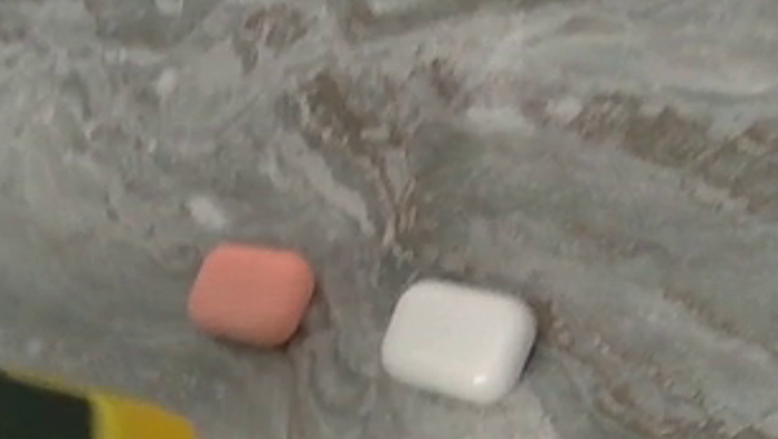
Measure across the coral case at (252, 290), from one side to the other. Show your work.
Real size ≈ 4.4 cm
Opposite edges: (245, 343), (258, 247)
Size in pixels = √((258 − 245)² + (343 − 247)²) = 97 px
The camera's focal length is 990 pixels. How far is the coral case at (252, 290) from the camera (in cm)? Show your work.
Distance from the camera = focal length × real size / size in pixels = 990 × 4.4 / 97 = 44.9 cm
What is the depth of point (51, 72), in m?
0.633
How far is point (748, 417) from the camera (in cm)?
33.9
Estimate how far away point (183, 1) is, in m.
0.608
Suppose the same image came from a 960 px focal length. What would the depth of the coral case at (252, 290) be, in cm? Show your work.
Distance from the camera = focal length × real size / size in pixels = 960 × 4.4 / 97 = 43.5 cm
